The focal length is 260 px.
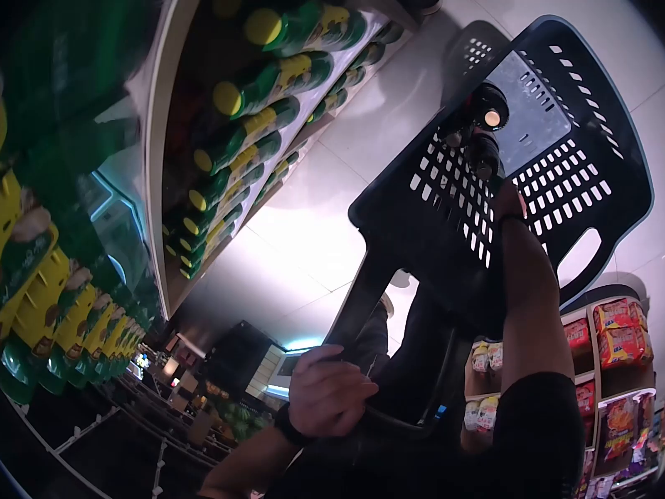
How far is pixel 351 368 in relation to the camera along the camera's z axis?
26.0cm

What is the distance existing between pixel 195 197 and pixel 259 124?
0.154 metres

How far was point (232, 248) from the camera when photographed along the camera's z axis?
1958mm

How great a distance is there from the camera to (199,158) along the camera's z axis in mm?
304

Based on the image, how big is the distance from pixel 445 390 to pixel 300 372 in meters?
0.249

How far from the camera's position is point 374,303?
332mm

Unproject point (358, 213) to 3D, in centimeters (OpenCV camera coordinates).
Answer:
(3.6, -5.1, 35.6)

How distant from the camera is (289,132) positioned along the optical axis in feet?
1.576

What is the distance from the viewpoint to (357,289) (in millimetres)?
334

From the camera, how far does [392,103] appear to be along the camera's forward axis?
76.2 cm

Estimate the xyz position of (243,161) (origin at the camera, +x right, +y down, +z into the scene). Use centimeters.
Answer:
(-15.6, -15.5, 41.5)

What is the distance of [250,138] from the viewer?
347 mm

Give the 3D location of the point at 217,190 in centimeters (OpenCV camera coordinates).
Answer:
(-18.6, -9.7, 37.9)

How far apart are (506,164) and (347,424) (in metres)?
0.828

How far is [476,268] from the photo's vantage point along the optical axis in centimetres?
46.6
